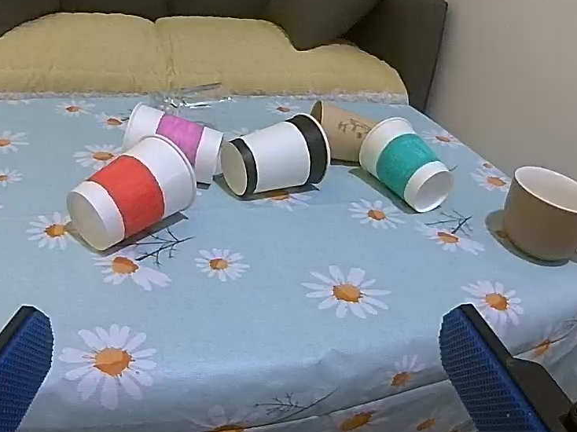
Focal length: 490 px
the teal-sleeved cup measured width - 6 cm
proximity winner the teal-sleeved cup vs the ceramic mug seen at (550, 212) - The ceramic mug
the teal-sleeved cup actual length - 11 cm
